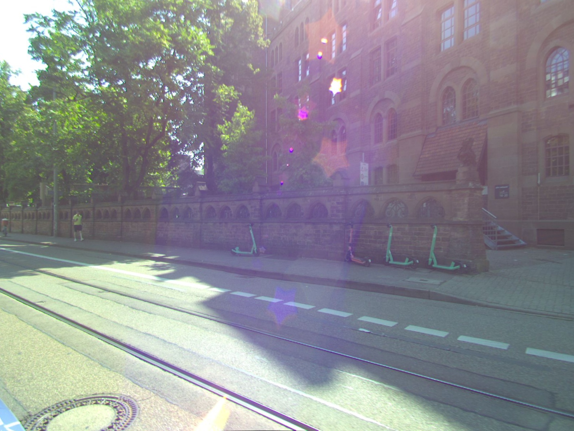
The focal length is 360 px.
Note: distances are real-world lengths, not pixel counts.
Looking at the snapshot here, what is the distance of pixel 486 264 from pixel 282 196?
6534mm

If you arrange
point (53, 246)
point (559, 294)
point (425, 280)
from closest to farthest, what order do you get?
point (559, 294) → point (425, 280) → point (53, 246)

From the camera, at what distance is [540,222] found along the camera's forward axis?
15.3 m

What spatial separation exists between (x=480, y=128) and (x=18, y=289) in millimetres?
18775

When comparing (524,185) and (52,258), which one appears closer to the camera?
(52,258)

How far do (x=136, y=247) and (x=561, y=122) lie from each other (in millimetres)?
19025

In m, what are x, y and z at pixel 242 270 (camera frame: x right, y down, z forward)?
(-1.29, 1.56, 10.32)

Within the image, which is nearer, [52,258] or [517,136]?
[52,258]

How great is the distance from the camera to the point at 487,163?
17350 millimetres

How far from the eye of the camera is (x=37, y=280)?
8.45 metres

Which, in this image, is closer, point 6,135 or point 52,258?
point 52,258

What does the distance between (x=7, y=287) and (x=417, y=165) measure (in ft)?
61.9

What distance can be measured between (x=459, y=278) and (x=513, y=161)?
33.6 ft

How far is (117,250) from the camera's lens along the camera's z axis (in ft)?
53.4

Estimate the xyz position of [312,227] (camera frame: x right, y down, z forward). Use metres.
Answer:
(0.82, 0.39, 11.97)

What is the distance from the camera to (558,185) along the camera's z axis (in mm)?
14926

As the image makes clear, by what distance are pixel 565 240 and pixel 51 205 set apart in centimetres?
3108

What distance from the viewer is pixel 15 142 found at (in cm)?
4023

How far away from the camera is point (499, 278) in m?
8.40

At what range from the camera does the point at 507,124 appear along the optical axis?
53.2 feet

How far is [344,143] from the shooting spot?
27.3m

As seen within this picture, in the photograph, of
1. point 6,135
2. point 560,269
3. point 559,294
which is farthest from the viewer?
point 6,135

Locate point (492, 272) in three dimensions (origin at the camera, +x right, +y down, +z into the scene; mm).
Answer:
(4847, 1319, 8774)
